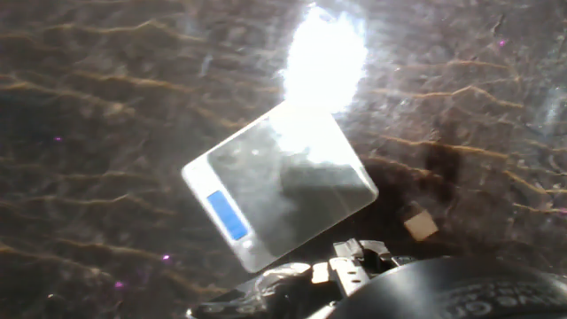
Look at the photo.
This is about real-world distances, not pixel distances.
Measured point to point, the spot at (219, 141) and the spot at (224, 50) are 7.3 cm apart.
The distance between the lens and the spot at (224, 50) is 32.3 cm.
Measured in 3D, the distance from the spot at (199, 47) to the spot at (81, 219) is 17.9 cm.
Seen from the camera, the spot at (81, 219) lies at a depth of 34.8 cm.
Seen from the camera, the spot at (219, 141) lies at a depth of 33.2 cm.
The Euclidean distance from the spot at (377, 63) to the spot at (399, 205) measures 11.6 cm.
